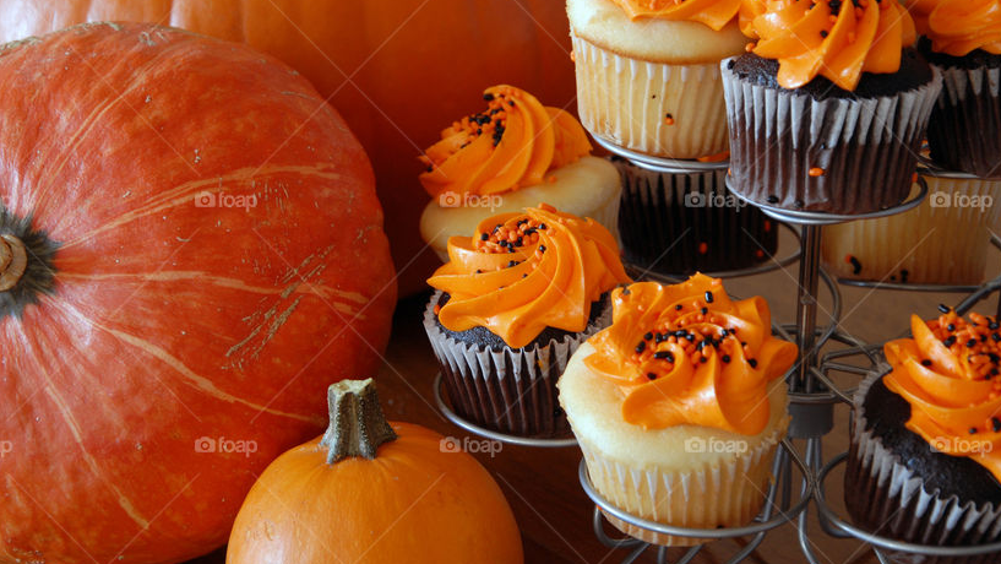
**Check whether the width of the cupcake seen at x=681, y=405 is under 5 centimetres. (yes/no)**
No.

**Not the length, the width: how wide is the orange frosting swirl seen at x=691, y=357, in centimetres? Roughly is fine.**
About 6 centimetres.

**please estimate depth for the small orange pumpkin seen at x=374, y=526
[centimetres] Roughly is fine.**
About 57 centimetres.

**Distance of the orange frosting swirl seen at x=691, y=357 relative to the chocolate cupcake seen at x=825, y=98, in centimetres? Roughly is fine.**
About 9 centimetres.

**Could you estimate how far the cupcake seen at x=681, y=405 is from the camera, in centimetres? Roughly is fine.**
About 56 centimetres.

